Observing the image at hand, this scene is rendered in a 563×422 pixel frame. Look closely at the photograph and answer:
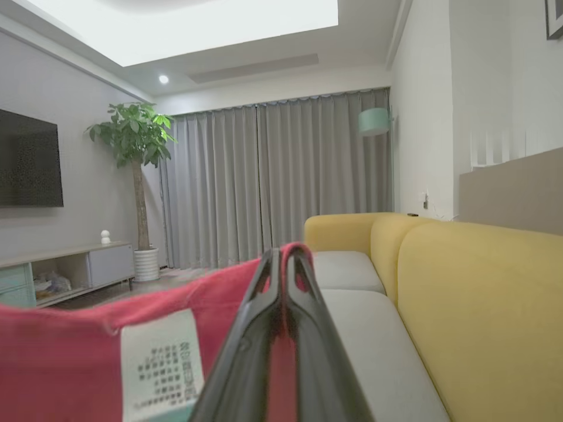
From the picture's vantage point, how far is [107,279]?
2556mm

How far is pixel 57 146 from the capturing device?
97.82 inches

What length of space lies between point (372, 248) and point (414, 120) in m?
1.039

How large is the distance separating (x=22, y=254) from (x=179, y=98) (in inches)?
102.24

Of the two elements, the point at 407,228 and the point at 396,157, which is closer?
the point at 407,228

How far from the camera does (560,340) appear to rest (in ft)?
1.025

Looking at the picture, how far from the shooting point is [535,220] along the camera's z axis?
2.700 ft

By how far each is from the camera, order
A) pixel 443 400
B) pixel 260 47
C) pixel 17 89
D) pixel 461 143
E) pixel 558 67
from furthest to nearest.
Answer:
pixel 260 47, pixel 17 89, pixel 461 143, pixel 558 67, pixel 443 400

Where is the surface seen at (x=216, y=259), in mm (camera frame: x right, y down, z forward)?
(-881, 663, 3852)

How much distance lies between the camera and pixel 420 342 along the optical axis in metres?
0.866

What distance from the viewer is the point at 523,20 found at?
4.209ft

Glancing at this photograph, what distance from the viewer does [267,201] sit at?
146.15 inches

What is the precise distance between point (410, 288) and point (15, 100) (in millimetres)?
3074

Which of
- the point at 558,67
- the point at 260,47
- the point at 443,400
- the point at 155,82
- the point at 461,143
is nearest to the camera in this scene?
the point at 443,400

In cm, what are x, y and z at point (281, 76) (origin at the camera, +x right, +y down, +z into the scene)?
(-0.4, -162.3, 363.0)

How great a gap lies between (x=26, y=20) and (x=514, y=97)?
3452 millimetres

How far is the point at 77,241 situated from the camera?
2.635m

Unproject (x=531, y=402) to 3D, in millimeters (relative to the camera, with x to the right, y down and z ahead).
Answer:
(320, 244, 337)

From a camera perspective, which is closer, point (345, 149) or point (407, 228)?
point (407, 228)

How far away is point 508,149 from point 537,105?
20.5cm

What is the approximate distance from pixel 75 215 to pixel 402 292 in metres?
2.852

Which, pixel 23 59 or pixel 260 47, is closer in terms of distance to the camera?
pixel 23 59

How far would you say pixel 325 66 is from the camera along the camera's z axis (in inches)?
136.94
